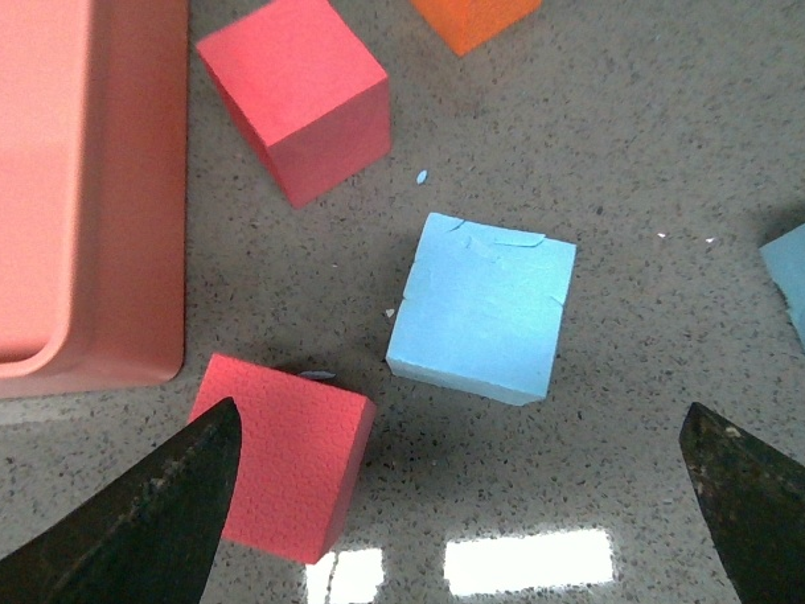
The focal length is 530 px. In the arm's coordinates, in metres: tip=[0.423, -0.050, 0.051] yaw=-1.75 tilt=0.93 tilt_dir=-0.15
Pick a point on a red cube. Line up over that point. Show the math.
Red cube: at (303, 86)
Going straight down, the gripper lands at: (434, 494)
Gap right in the image ~ -0.056 m
Gap up in the image ~ 0.153 m
Image right, in the arm's axes = (cos(yaw), sin(yaw)) = (cos(-1.75), sin(-1.75)) = (-0.178, -0.984)
Image up, in the arm's axes = (-sin(yaw), cos(yaw)) = (0.984, -0.178)
Move = gap right * image right + gap up * image up = -0.056 * (-0.178, -0.984) + 0.153 * (0.984, -0.178) = (0.161, 0.028) m
Goal = tip + move = (0.423, -0.050) + (0.161, 0.028) = (0.584, -0.022) m
Distance to move = sqrt(0.161**2 + 0.028**2) = 0.163 m
Lined up before moving (within 0.02 m)? 0.163 >= 0.02, so no
